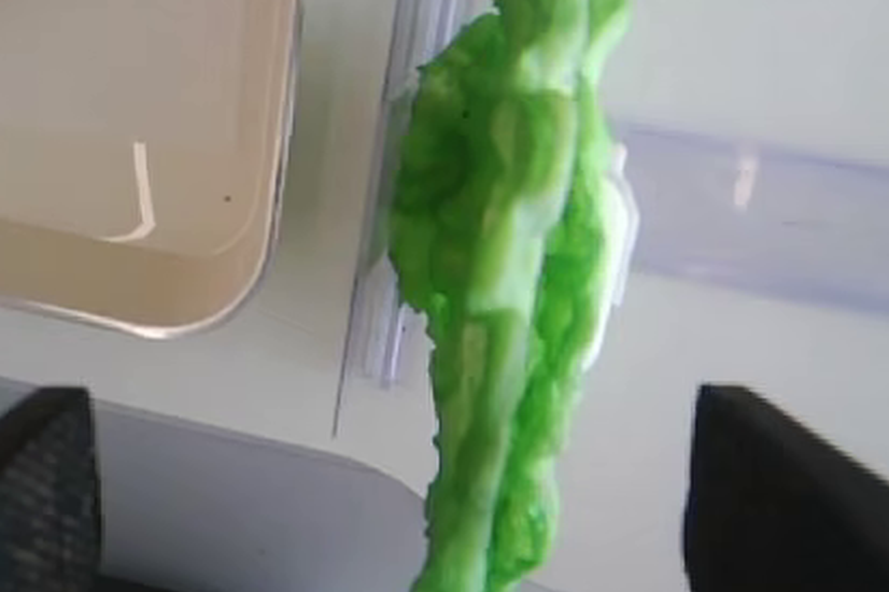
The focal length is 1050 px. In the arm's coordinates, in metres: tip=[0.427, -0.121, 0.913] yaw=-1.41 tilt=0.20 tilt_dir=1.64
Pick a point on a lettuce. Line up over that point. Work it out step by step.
Lettuce: pixel (506, 252)
Where the gripper would land: (497, 156)
Offset right in the picture ≈ 0.012 m
Offset up in the picture ≈ 0.022 m (as if seen from straight overhead; perspective puts the point's pixel below the landing spot)
Picture right, in the arm's axes = (cos(yaw), sin(yaw)) = (cos(-1.41), sin(-1.41)) = (0.160, -0.987)
Picture up, in the arm's axes = (-sin(yaw), cos(yaw)) = (0.987, 0.160)
Move = offset right × picture right + offset up × picture up = 0.012 × (0.160, -0.987) + 0.022 × (0.987, 0.160) = (0.024, -0.008) m
New position = tip + move = (0.427, -0.121) + (0.024, -0.008) = (0.451, -0.129) m
Length of the move = √(0.024² + (-0.008)²) = 0.025 m
Lined up to begin with (within 0.02 m)? 0.025 ≥ 0.02, so no
